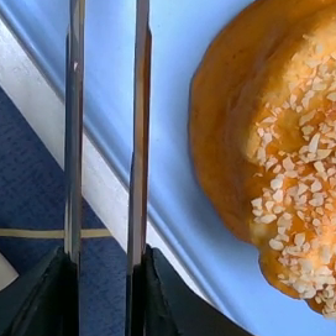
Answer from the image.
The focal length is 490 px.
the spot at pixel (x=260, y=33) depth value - 0.18 metres.
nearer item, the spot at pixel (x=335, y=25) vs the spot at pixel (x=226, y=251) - The spot at pixel (x=335, y=25).
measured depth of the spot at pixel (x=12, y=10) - 0.19 metres.
